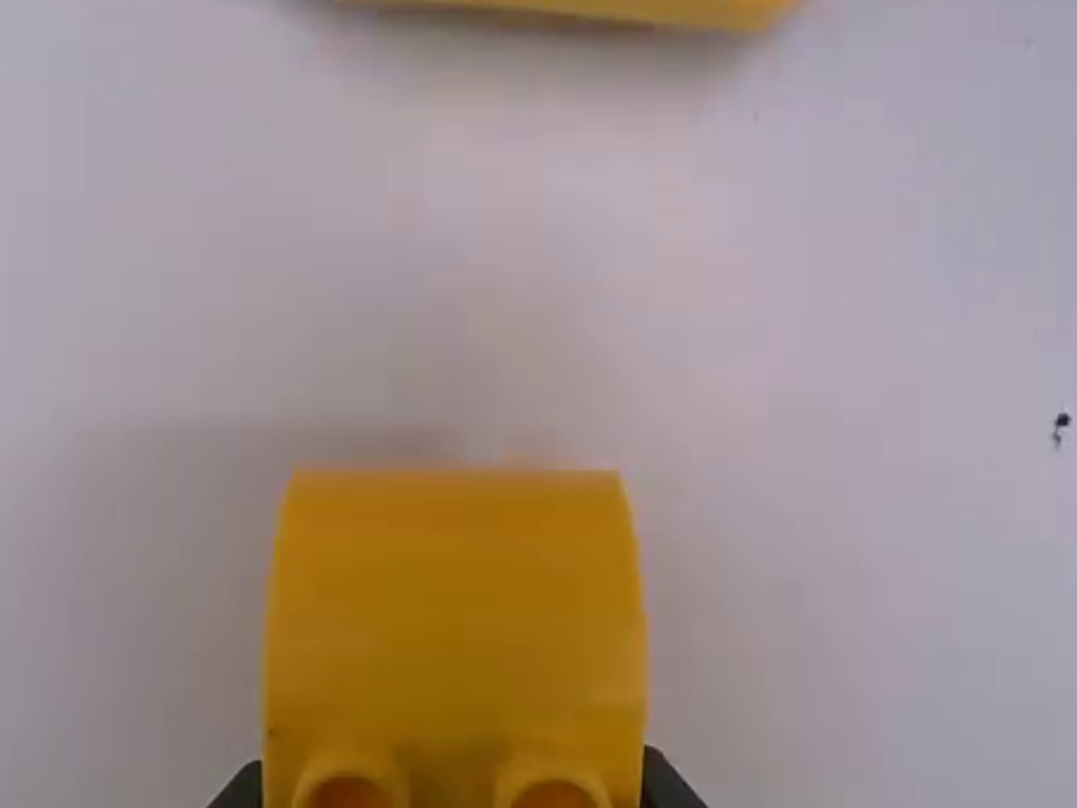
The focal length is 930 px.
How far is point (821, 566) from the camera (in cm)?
10.9
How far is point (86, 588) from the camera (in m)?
0.113
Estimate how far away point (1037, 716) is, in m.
0.111
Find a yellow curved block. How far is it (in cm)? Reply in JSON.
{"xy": [460, 645], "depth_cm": 7.6}
